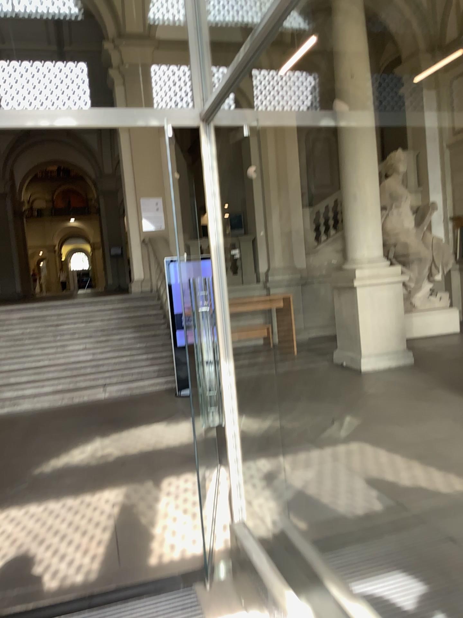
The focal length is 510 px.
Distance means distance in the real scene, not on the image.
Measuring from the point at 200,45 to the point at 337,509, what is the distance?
9.20ft

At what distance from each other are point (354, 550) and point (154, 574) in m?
1.07

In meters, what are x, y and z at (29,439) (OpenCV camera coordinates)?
(-1.95, 1.33, 4.97)

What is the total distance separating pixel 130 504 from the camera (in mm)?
3535

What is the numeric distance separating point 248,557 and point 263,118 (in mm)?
1999

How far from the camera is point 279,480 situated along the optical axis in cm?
378

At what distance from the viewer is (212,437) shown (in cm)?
498

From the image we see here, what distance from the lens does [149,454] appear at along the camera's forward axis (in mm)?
4547

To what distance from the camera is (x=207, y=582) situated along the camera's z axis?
2652 mm

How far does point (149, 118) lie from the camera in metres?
2.48

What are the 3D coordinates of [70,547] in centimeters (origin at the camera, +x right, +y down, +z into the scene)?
(-94, 144, 301)

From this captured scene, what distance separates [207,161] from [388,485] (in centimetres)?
249

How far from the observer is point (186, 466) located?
13.8ft

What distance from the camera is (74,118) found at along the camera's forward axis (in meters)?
2.44

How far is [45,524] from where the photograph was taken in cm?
333

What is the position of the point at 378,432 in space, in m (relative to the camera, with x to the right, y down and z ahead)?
(1.32, 1.16, 4.57)
